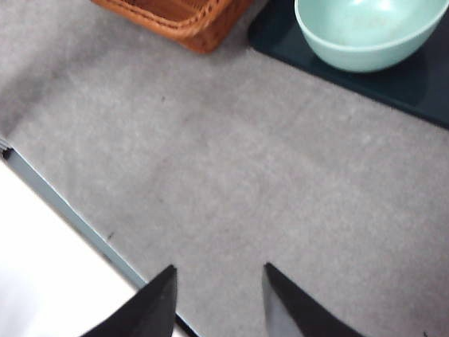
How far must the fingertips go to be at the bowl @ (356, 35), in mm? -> 311
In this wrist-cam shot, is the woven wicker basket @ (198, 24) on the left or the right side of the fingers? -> left
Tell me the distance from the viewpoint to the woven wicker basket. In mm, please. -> 335
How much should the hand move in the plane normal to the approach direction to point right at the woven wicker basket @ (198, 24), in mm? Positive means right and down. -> [-18, -95]
